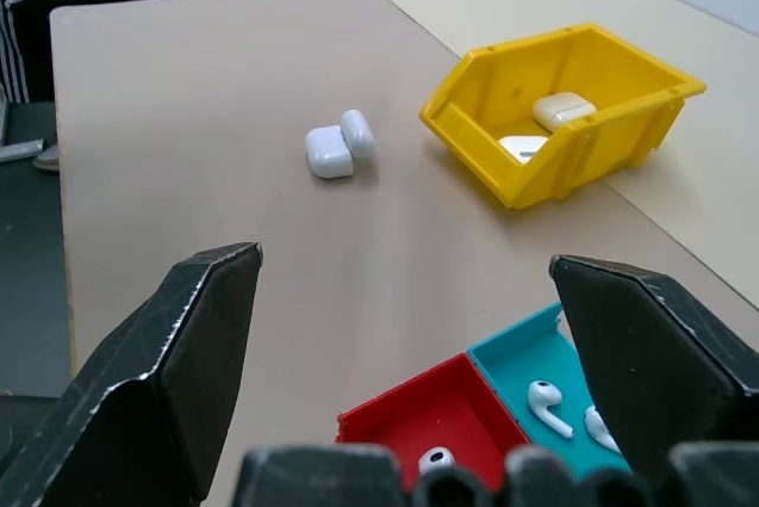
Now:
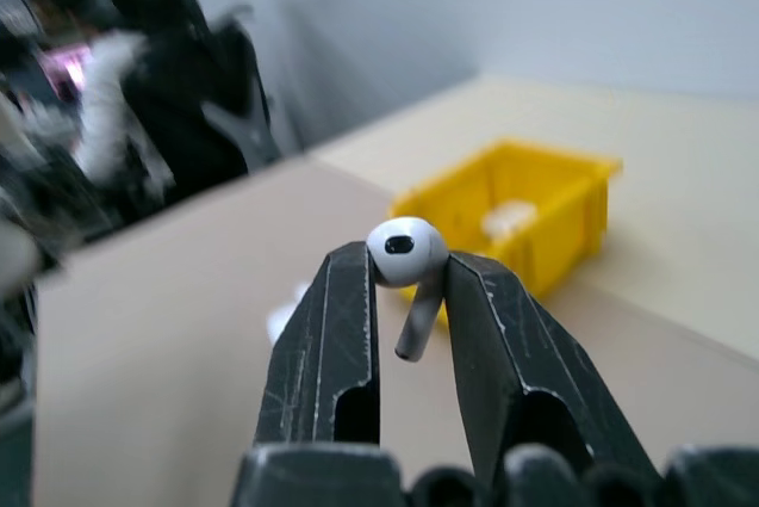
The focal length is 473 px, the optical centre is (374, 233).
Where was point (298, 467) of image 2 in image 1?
on the gripper
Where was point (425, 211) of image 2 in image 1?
[493, 74]
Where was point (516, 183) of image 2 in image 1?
[584, 76]
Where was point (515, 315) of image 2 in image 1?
on the gripper
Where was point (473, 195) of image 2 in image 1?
[539, 73]
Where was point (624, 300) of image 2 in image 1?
[648, 214]
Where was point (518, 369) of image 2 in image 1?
on the gripper
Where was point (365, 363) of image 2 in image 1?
on the gripper
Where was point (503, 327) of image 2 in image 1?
on the gripper
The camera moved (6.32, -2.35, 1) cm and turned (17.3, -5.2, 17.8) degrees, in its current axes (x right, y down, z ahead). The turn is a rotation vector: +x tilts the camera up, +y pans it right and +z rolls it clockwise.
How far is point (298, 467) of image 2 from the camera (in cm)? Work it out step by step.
Match in image 1: it moves with the camera, so can't triangulate
Depth by eye ≈ 4.8 cm
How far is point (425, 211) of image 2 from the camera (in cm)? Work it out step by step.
Match in image 1: (493, 74)
Lens distortion: small
Without the rotation = (493, 74) rotated by (-17.3, 5.2, -17.8) degrees = (499, 185)
Parallax in x = 499 − 425 = 74 px
Pixels from centre = 499 − 374 = 125 px
Depth = (focal length × move right − pixels from centre × move ahead) / parallax = (473 × 6.32 − 125 × 1) / 74 = (2989.36 − 125) / 74 = 2864.36 / 74 = 38.7 cm
